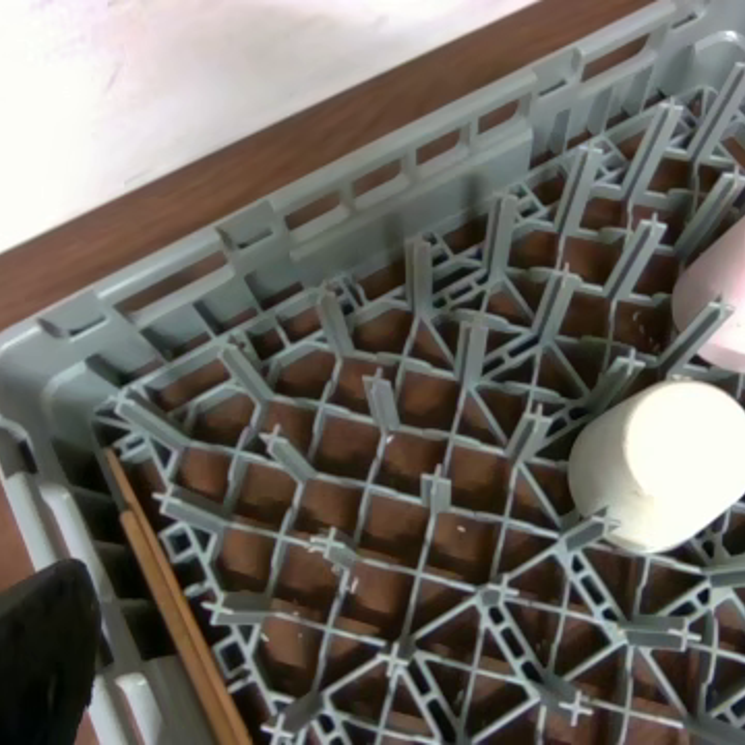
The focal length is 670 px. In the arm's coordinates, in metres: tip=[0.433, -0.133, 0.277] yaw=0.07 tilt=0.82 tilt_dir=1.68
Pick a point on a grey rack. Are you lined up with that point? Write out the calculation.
Grey rack: pixel (336, 371)
Going straight down, the gripper lands at: (438, 639)
Gap right in the image ~ -0.059 m
Gap up in the image ~ 0.146 m
Image right, in the arm's axes = (cos(yaw), sin(yaw)) = (cos(0.07), sin(0.07)) = (0.998, 0.070)
Image up, in the arm's axes = (-sin(yaw), cos(yaw)) = (-0.070, 0.998)
Move = gap right * image right + gap up * image up = -0.059 * (0.998, 0.070) + 0.146 * (-0.070, 0.998) = (-0.069, 0.142) m
Target = tip + move = (0.433, -0.133) + (-0.069, 0.142) = (0.364, 0.009) m
Distance to move = sqrt((-0.069)**2 + 0.142**2) = 0.158 m
Lined up (within 0.02 m)? 0.158 >= 0.02, so no
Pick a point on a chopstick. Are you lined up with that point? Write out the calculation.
Chopstick: pixel (181, 621)
Going straight down, the gripper lands at: (438, 639)
Gap right in the image ~ -0.131 m
Gap up in the image ~ 0.007 m
Image right, in the arm's axes = (cos(yaw), sin(yaw)) = (cos(0.07), sin(0.07)) = (0.998, 0.070)
Image up, in the arm's axes = (-sin(yaw), cos(yaw)) = (-0.070, 0.998)
Move = gap right * image right + gap up * image up = -0.131 * (0.998, 0.070) + 0.007 * (-0.070, 0.998) = (-0.131, -0.002) m
Target = tip + move = (0.433, -0.133) + (-0.131, -0.002) = (0.302, -0.135) m
Distance to move = sqrt((-0.131)**2 + (-0.002)**2) = 0.131 m
Lined up (within 0.02 m)? 0.131 >= 0.02, so no
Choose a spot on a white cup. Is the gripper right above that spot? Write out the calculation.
White cup: pixel (663, 456)
Going straight down, the gripper lands at: (438, 639)
Gap right in the image ~ 0.095 m
Gap up in the image ~ 0.070 m
Image right, in the arm's axes = (cos(yaw), sin(yaw)) = (cos(0.07), sin(0.07)) = (0.998, 0.070)
Image up, in the arm's axes = (-sin(yaw), cos(yaw)) = (-0.070, 0.998)
Move = gap right * image right + gap up * image up = 0.095 * (0.998, 0.070) + 0.070 * (-0.070, 0.998) = (0.090, 0.077) m
Target = tip + move = (0.433, -0.133) + (0.090, 0.077) = (0.523, -0.056) m
Distance to move = sqrt(0.090**2 + 0.077**2) = 0.118 m
Lined up (within 0.02 m)? 0.118 >= 0.02, so no
